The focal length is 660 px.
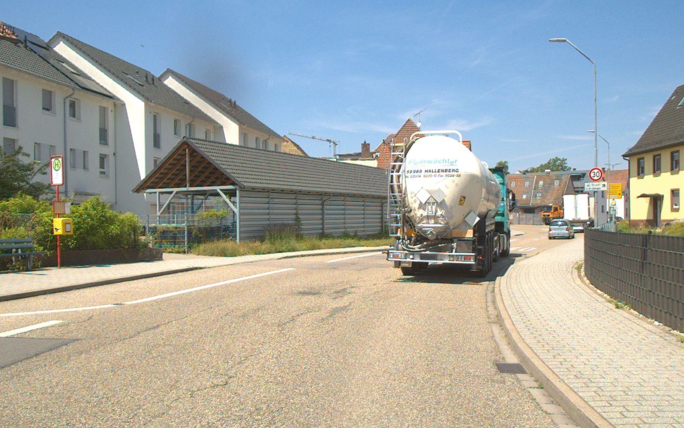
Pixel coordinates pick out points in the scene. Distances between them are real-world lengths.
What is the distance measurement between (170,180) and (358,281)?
17119 mm

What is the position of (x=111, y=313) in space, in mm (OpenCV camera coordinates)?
(-3860, 1587, 10927)

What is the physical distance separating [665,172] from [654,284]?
49.0 m

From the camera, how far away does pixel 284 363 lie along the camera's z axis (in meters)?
7.16

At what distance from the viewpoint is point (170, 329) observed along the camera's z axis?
934cm

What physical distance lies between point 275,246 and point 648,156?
40597 millimetres

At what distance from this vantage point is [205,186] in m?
34.1

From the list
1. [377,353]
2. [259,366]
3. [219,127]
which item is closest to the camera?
[259,366]

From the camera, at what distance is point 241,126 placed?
51.0 m

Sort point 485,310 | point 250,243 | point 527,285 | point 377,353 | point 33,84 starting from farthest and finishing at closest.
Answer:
point 33,84 → point 250,243 → point 527,285 → point 485,310 → point 377,353

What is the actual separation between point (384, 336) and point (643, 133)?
191 feet

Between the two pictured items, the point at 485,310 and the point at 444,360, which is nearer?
the point at 444,360

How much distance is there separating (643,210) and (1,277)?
54214 mm

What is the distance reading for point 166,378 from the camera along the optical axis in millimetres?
6494

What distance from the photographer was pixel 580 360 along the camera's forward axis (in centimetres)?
692

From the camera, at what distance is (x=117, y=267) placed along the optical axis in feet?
62.6

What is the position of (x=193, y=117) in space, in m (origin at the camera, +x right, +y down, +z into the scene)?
(-10.34, -6.40, 45.54)

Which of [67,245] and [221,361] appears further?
[67,245]

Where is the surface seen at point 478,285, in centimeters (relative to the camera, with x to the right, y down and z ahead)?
(343, 172, 1656)

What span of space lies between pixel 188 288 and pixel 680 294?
33.2 feet

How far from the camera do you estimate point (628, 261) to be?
11.4 m

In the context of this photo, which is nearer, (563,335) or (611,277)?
(563,335)

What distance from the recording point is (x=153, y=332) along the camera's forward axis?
9.02 meters
